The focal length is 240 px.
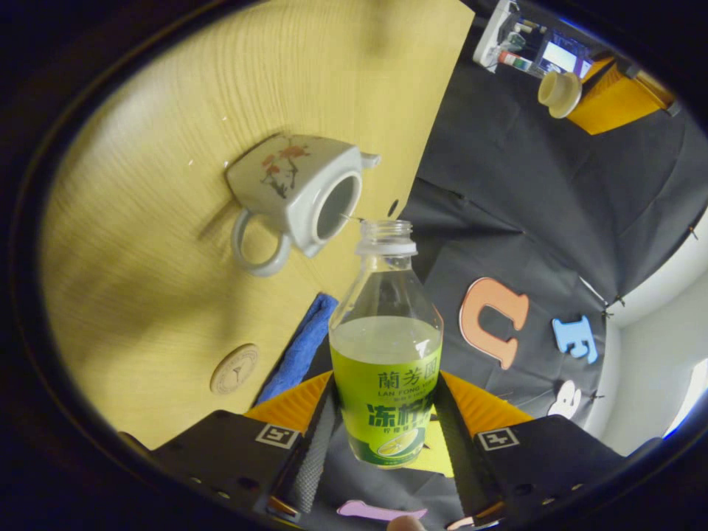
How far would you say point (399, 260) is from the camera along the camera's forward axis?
0.114 m

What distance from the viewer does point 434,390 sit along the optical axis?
0.360 feet

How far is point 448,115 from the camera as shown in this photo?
70.7 centimetres

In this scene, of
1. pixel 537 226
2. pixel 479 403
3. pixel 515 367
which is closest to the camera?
pixel 479 403

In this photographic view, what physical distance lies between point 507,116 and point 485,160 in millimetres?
312

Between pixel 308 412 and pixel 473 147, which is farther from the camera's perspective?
pixel 473 147

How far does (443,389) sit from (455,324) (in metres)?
0.629

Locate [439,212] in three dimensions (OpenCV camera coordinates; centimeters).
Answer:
(35.0, -25.5, 91.0)

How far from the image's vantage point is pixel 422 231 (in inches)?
32.98

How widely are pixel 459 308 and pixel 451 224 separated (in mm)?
408

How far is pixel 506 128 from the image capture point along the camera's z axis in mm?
642

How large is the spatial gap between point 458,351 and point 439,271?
302 mm

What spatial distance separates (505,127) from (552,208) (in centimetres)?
42.6

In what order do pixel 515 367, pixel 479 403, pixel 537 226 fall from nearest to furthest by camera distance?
pixel 479 403 < pixel 515 367 < pixel 537 226

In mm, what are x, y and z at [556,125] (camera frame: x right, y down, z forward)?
(870, -758, 570)

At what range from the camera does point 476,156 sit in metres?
0.720

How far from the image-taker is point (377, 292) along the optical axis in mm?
111

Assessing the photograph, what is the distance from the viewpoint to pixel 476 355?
621 millimetres

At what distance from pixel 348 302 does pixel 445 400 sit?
8.0cm

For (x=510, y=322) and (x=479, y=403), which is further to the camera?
(x=510, y=322)

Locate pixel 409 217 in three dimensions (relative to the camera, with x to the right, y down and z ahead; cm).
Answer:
(20.9, -21.1, 86.8)

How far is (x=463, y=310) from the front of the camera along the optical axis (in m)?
0.689

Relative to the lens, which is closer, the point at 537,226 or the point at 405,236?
the point at 405,236
